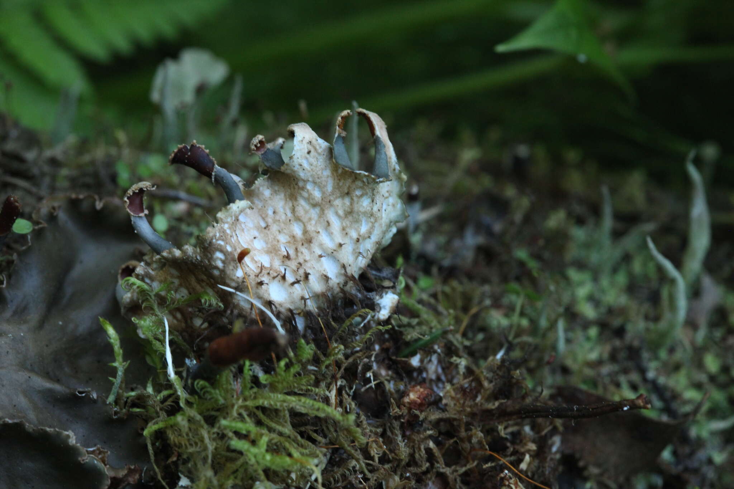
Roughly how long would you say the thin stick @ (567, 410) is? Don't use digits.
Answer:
one inch
